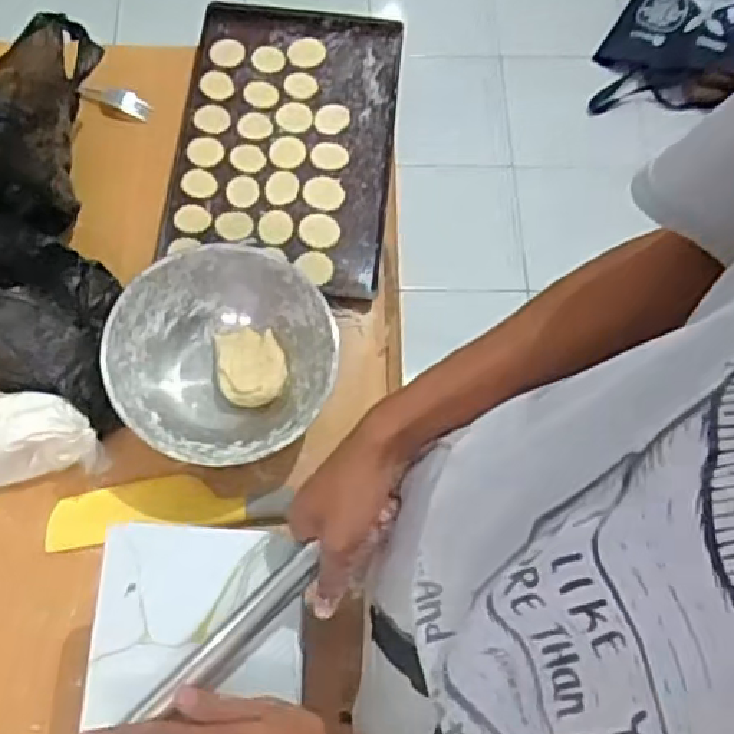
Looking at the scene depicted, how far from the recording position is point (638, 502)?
1.080ft

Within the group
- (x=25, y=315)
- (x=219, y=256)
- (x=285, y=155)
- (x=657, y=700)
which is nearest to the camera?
(x=657, y=700)

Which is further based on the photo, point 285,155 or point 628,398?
point 285,155

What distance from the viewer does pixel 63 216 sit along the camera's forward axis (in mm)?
827

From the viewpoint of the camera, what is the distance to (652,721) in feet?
1.084

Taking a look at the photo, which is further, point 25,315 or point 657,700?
point 25,315

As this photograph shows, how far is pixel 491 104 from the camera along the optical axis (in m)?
1.901

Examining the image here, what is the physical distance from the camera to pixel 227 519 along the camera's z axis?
2.560 ft

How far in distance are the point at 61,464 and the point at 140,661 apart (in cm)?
24.7

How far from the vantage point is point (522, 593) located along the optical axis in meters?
0.384

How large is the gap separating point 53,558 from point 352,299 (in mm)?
399

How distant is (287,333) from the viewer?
2.767 ft

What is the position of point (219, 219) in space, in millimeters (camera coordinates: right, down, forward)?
(-168, -164, 891)

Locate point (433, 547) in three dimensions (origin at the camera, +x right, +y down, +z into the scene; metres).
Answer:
(0.035, 0.105, 0.492)

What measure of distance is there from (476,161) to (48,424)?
4.564 feet

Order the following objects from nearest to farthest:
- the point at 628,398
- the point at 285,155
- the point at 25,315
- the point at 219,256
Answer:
the point at 628,398, the point at 25,315, the point at 219,256, the point at 285,155

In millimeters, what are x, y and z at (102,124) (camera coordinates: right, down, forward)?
(-309, -281, 913)

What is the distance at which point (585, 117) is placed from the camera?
77.59 inches

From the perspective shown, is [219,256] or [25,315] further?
[219,256]

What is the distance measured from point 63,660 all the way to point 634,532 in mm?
591

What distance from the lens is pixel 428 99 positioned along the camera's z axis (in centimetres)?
185.1

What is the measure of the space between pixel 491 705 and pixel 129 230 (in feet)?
2.311

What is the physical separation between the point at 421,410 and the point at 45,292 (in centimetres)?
41.3
